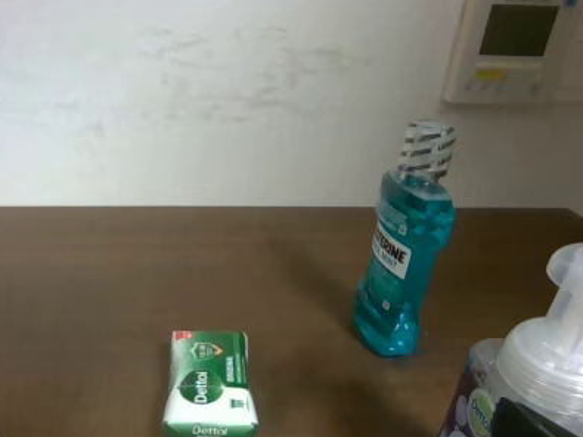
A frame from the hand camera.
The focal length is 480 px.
### If the camera faces along -z, as in OpenGL, which would have the larger z coordinate, the green soap packet at [208, 418] or the pump bottle at [549, 366]?
(A) the green soap packet
(B) the pump bottle
B

### Assuming identical actual sizes, which would cover fewer pixels: the pump bottle at [549, 366] or the green soap packet at [208, 418]?
(A) the green soap packet
(B) the pump bottle
A

### If the camera image is displayed rotated a half-turn, which side, right or left, would the pump bottle at [549, 366] be on relative to the green soap packet at [208, 418]?
(A) left
(B) right
A

### In which direction, leftward or rightward from the camera, would a sideways sweep of the green soap packet at [208, 418] bring it into contact with the teal mouthwash bottle at [415, 207]?
(A) rightward
(B) leftward
A

### To drag the teal mouthwash bottle at [415, 207] toward the centre of the photo, which way should it be pulled, right or left?
(A) left
(B) right
A

